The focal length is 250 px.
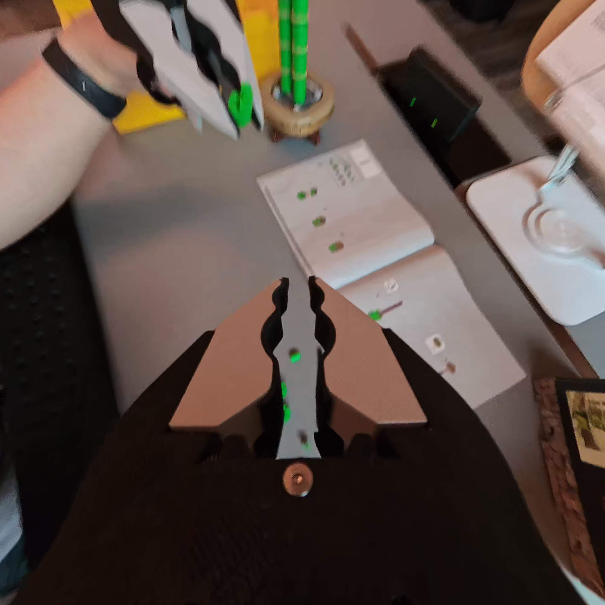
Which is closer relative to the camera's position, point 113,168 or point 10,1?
point 113,168

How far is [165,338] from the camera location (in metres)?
0.30

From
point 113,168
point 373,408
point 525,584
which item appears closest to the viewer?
point 525,584

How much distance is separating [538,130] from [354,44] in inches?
60.46

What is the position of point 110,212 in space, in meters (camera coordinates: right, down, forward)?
(-0.258, -0.120, 0.340)

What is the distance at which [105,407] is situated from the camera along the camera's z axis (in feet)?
0.86

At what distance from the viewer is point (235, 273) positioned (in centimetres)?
32.3

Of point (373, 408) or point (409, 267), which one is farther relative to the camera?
point (409, 267)

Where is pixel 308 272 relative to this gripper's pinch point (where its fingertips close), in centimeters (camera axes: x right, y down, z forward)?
(0.9, -2.4, 16.4)

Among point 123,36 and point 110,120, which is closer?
point 123,36

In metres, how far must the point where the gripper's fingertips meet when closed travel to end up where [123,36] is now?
0.19

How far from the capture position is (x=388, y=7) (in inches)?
18.75

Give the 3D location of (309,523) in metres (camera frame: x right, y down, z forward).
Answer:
(0.001, 0.039, 0.044)

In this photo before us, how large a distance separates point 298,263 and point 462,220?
23.7cm

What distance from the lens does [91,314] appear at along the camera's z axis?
0.969 feet

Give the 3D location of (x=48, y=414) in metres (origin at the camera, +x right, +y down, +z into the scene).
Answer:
(-0.255, 0.112, 0.254)

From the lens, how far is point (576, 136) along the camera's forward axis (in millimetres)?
222

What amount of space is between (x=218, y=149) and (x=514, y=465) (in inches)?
21.39

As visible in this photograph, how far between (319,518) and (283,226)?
33.1cm

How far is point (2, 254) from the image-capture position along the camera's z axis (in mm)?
298

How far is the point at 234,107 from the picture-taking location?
6.73 inches

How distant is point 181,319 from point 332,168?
0.29 meters

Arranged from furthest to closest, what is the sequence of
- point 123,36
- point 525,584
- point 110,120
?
point 110,120 → point 123,36 → point 525,584

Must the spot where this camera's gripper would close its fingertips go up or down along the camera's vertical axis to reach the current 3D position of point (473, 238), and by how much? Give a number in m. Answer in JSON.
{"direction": "up", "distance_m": 0.074}

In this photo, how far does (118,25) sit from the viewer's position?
0.528 feet

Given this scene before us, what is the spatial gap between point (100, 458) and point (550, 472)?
400 mm

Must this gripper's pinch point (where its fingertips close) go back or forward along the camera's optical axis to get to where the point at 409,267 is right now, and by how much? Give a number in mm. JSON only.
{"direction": "forward", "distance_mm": 172}
